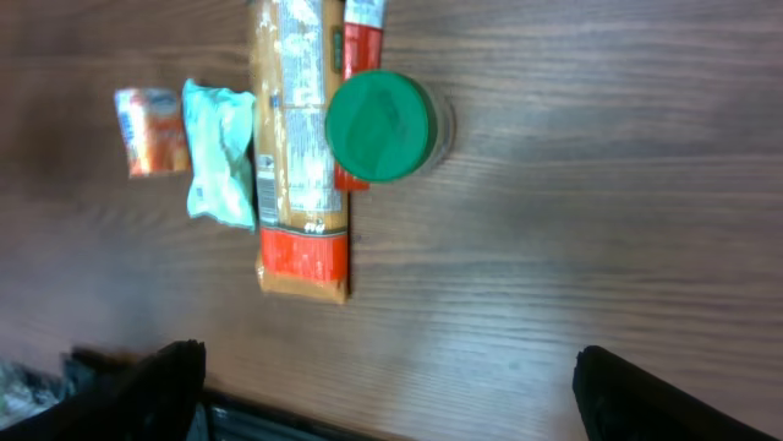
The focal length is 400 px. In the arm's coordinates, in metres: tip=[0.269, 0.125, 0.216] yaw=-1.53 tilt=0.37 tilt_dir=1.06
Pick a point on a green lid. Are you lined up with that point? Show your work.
Green lid: at (382, 121)
Going straight down, the gripper lands at: (484, 199)
Offset right in the image ~ -0.052 m
Offset up in the image ~ 0.057 m
Image right, in the arm's axes = (cos(yaw), sin(yaw)) = (cos(-1.53), sin(-1.53)) = (0.041, -0.999)
Image up, in the arm's axes = (-sin(yaw), cos(yaw)) = (0.999, 0.041)
Move = offset right * image right + offset up * image up = -0.052 * (0.041, -0.999) + 0.057 * (0.999, 0.041) = (0.055, 0.054) m
Goal = tip + move = (0.269, 0.125) + (0.055, 0.054) = (0.324, 0.179) m
Distance to move = sqrt(0.055**2 + 0.054**2) = 0.077 m
Lined up (within 0.02 m)? 0.077 >= 0.02, so no
